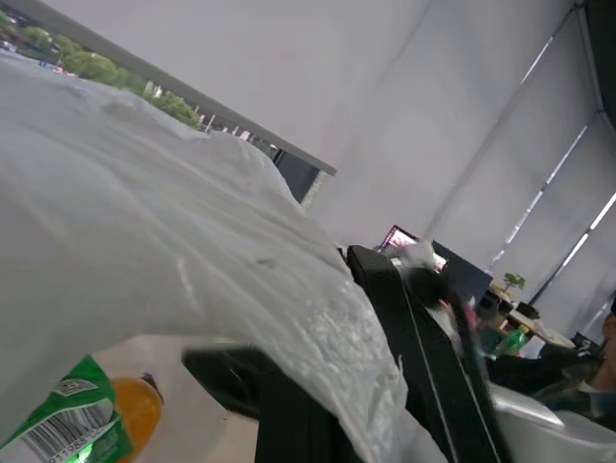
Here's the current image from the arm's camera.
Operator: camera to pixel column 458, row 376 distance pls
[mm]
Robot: 64 mm.
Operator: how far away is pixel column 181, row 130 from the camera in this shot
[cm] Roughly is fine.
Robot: 14 cm.
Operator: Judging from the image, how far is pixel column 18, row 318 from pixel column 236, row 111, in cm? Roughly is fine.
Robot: 105 cm.
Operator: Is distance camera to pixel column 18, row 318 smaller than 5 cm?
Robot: No.
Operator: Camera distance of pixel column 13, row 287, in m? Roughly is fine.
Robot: 0.10 m.
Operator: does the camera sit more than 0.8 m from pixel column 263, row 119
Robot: Yes.
